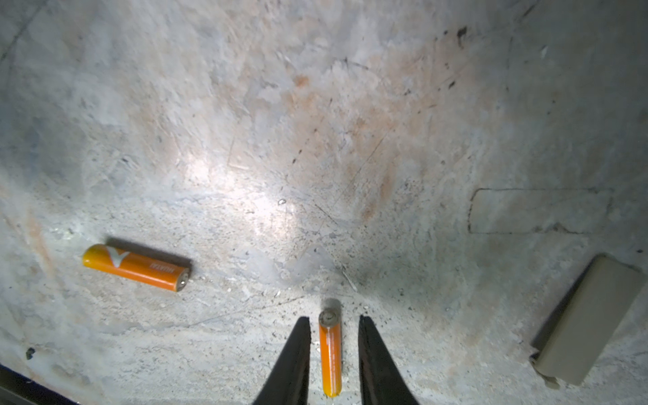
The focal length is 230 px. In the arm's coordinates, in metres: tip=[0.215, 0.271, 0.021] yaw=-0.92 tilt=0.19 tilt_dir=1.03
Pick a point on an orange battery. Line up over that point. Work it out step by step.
Orange battery: at (109, 259)
Where the gripper would land: (333, 300)
Gap right in the picture ≈ -0.098 m
Gap up in the picture ≈ 0.023 m
Picture right, in the arm's axes = (cos(yaw), sin(yaw)) = (cos(-0.92), sin(-0.92)) = (0.606, -0.796)
Picture up, in the arm's axes = (-sin(yaw), cos(yaw)) = (0.796, 0.606)
Move = gap right × picture right + gap up × picture up = -0.098 × (0.606, -0.796) + 0.023 × (0.796, 0.606) = (-0.041, 0.092) m
New position = tip + move = (0.215, 0.271) + (-0.041, 0.092) = (0.174, 0.363) m
Length of the move = √((-0.041)² + 0.092²) = 0.101 m
Lined up to begin with (within 0.02 m)? 0.101 ≥ 0.02, so no
